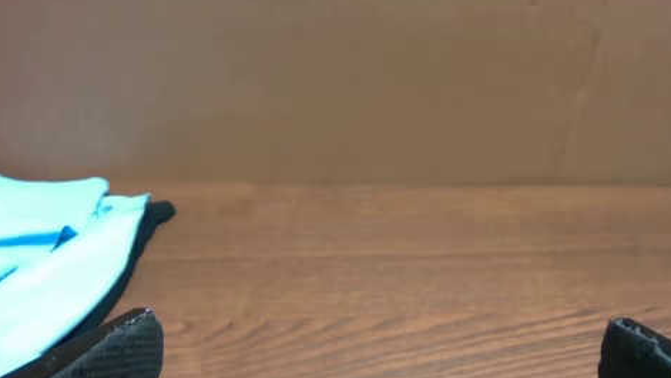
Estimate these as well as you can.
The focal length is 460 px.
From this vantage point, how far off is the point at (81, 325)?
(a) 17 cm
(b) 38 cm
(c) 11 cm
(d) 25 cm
(b)

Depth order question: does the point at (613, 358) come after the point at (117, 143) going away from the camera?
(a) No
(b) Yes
(a)

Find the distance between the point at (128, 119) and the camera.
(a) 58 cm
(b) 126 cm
(a)

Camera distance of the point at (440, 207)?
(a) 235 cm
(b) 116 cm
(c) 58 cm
(c)

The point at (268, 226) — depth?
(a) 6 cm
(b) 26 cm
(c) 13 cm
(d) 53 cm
(d)

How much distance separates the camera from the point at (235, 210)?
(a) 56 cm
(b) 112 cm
(a)

